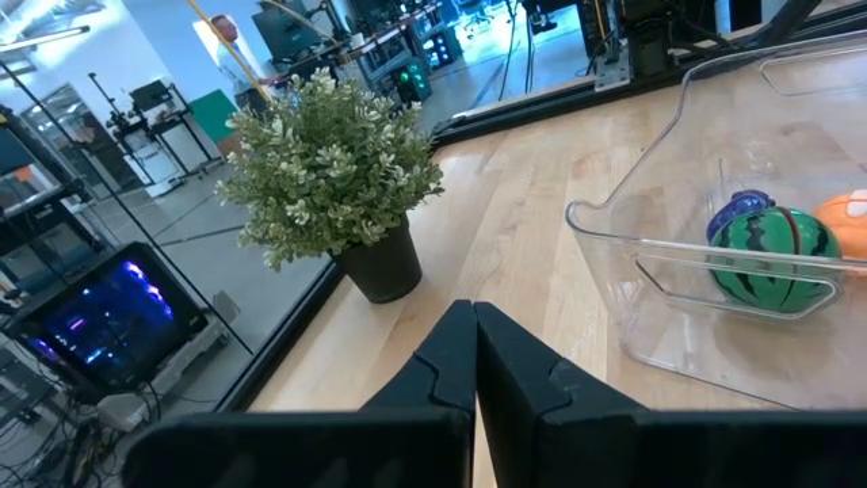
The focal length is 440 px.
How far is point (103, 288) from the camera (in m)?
2.035
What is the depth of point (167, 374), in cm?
212.5
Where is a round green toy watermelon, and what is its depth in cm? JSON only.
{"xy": [778, 229], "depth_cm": 23.9}
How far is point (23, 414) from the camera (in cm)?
219.1
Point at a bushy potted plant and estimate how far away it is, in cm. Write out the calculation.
Pixel: (335, 168)
Opposite edges: (306, 255), (362, 88)
Apparent size = √((362 - 306)² + (255 - 88)²) = 176 px
Physical size ≈ 14.3 cm
Depth = focal length × physical size / apparent size = 440 × 14.3 / 176 = 35.8 cm
